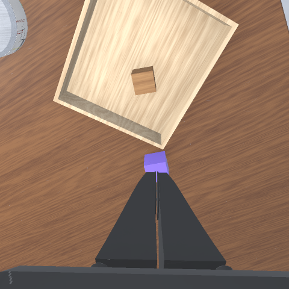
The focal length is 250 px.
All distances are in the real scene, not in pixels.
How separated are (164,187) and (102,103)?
251 millimetres

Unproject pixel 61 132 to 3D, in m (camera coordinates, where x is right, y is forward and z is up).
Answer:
(-0.125, 0.376, 0.018)

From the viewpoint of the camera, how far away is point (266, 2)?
11.23 inches

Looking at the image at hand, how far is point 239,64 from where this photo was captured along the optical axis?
0.319 meters

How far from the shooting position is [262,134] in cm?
36.6

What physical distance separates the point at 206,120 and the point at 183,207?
27.1 centimetres

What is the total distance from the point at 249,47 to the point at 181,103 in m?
0.108

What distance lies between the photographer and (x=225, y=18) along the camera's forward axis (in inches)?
10.28

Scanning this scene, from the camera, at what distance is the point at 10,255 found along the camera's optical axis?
0.518 metres

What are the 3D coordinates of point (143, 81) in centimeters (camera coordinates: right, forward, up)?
(-0.1, 30.4, 7.7)

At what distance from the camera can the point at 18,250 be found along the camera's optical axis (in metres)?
0.509

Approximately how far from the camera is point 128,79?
0.331 meters

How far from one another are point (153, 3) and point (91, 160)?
0.778 feet

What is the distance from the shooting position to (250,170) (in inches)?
15.65

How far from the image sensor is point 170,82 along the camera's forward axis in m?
0.331

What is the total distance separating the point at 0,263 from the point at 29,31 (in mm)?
476

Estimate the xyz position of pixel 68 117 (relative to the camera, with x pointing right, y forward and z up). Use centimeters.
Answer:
(-11.0, 36.3, 4.0)

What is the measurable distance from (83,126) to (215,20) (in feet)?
0.738
